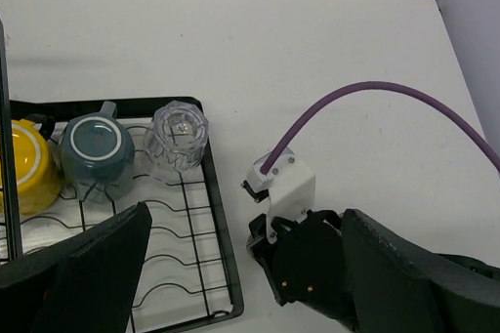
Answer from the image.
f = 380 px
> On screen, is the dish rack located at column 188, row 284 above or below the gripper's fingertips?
below
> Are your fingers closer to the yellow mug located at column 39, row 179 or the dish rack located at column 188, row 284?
the yellow mug
